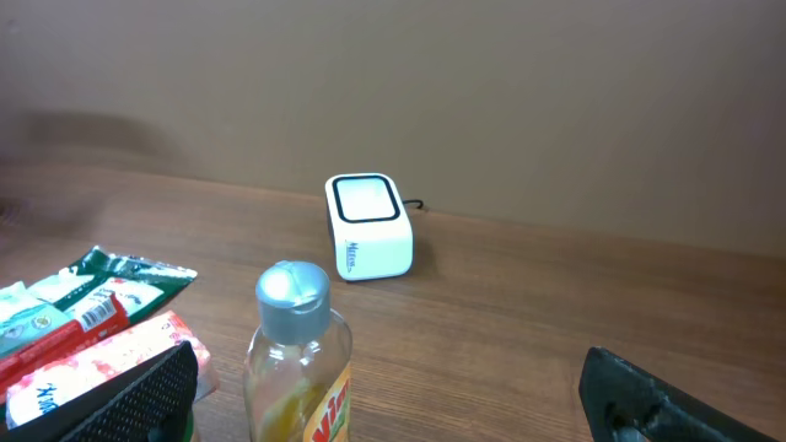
A lid slides in horizontally and hides the yellow bottle at (x=296, y=376) only after hiding the package at (x=64, y=379). From which side of the image does it enter: left or right? Answer: Left
Relative to the package at (x=64, y=379), which way, right or left in the camera view, is the gripper's sideways misalignment? Answer: Right
